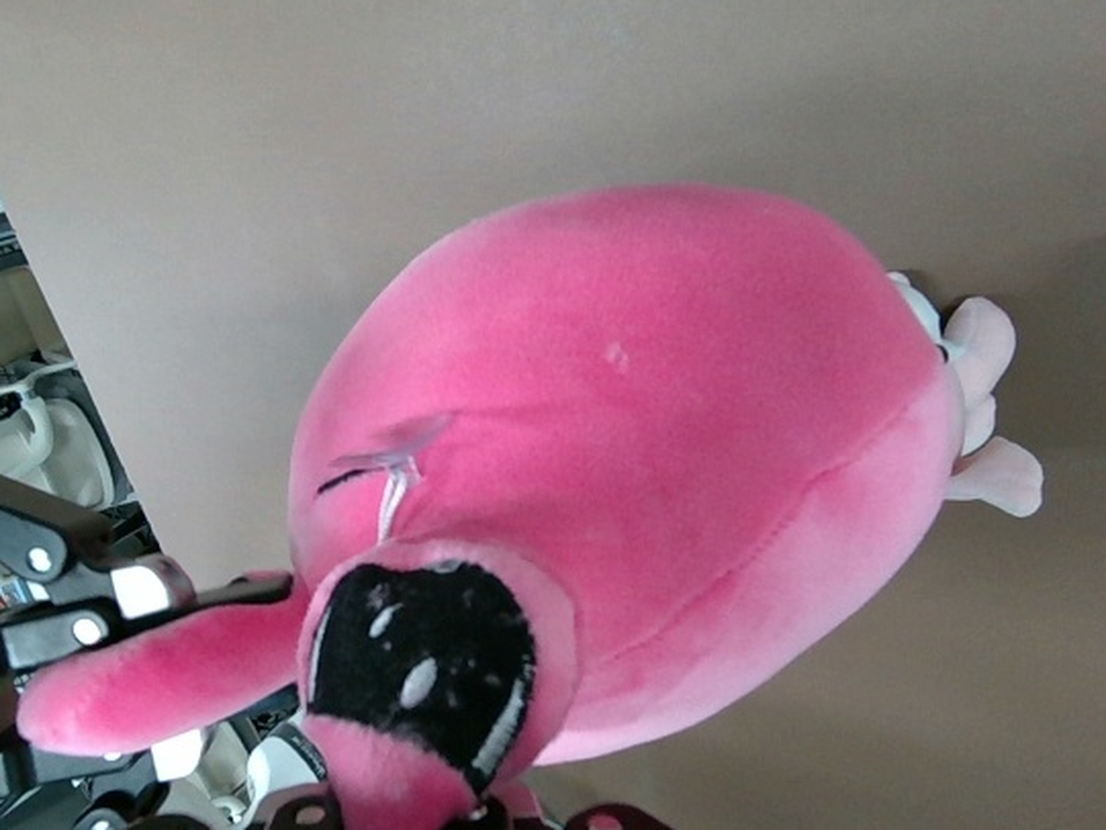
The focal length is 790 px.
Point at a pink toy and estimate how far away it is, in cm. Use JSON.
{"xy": [638, 434], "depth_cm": 15.8}
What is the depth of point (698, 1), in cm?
46.1
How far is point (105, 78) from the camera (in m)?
0.897
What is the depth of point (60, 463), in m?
2.254
